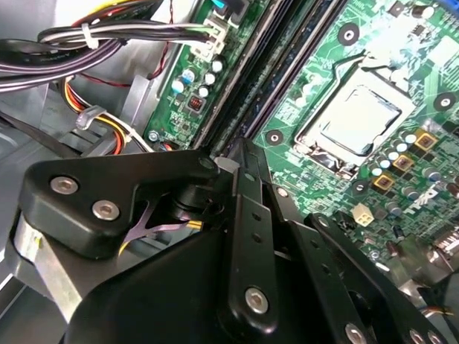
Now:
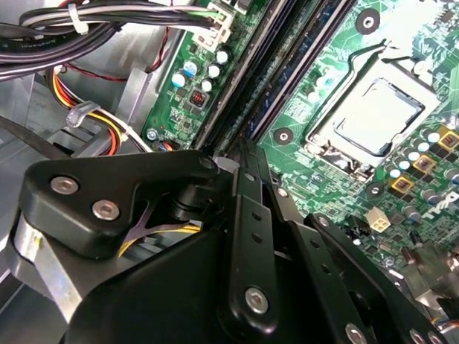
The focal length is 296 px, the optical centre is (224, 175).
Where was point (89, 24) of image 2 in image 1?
[99, 41]
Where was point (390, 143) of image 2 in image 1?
[372, 144]
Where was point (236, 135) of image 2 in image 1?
[231, 137]
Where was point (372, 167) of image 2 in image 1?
[356, 166]
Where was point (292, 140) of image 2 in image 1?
[282, 141]
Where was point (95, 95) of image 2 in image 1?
[101, 100]
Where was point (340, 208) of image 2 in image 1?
[328, 204]
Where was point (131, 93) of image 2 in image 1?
[134, 98]
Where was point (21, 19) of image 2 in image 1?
[40, 36]
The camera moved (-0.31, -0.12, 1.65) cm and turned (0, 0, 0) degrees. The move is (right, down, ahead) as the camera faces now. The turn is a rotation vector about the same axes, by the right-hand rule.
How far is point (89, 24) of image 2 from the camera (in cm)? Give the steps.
Same point in image 1: (99, 41)
Lens distortion: small
Corrected for the turn = (99, 41) rotated by (0, 0, 0) degrees = (99, 41)
Disparity in y = 41 - 24 = 17 px
Pixels from centre = 41 - 175 = -134 px
Depth = (focal length * move down - pixels from centre * move ahead) / disparity = (296 * (-0.12) - (-134) * 1.65) / 17 = (-35.52 - (-221.1)) / 17 = 185.58 / 17 = 10.9 cm
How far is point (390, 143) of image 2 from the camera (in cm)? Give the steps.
Same point in image 1: (372, 144)
Lens distortion: small
Corrected for the turn = (372, 144) rotated by (0, 0, 0) degrees = (372, 144)
Disparity in x = 372 - 390 = -18 px
Pixels from centre = 372 - 224 = 148 px
Depth = (focal length * move right - pixels from centre * move ahead) / disparity = (296 * (-0.31) - 148 * 1.65) / (-18) = (-91.76 - 244.2) / (-18) = -335.96 / (-18) = 18.7 cm
